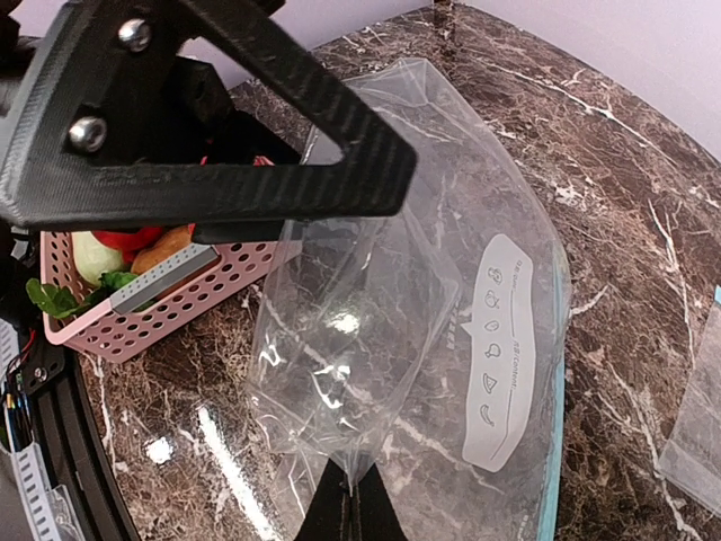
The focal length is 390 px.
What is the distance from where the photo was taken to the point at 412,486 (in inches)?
8.28

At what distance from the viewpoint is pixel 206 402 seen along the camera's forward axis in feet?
0.864

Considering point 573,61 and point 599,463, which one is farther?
point 573,61

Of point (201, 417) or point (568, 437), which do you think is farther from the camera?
point (201, 417)

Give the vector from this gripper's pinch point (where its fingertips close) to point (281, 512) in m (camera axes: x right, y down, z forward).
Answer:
(-0.046, 0.108, 0.126)

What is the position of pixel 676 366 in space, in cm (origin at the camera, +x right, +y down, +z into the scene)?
(25.6, 7.5, 22.0)

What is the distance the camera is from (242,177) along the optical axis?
0.222 ft

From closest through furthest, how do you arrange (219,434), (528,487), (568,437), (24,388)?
(528,487) < (568,437) < (219,434) < (24,388)

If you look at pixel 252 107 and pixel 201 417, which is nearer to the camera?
pixel 201 417

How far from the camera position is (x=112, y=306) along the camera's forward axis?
0.216 meters

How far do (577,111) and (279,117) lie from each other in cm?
34.5

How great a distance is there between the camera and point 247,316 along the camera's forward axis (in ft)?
0.968

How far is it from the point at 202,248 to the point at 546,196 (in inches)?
11.29

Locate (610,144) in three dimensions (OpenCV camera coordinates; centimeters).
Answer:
(27.9, -13.6, 33.5)

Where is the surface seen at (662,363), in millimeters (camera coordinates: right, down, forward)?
(242, 71, 224)

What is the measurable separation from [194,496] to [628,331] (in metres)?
0.345

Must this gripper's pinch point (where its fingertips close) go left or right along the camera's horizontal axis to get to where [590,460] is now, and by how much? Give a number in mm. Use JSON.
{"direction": "right", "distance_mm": 163}

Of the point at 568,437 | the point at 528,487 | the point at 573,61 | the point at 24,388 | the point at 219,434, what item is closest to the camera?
the point at 528,487

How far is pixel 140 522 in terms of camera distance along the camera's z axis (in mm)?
219

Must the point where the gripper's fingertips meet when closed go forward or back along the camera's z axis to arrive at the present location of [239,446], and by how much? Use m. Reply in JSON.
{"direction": "forward", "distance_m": 0.151}

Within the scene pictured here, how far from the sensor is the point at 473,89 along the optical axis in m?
0.399

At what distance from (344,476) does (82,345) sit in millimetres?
254

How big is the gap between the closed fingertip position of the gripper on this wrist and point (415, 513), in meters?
0.152

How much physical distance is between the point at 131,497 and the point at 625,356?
0.392 m

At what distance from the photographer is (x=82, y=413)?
10.57 inches

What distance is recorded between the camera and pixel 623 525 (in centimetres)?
17.6

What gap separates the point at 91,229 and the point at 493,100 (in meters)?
0.426
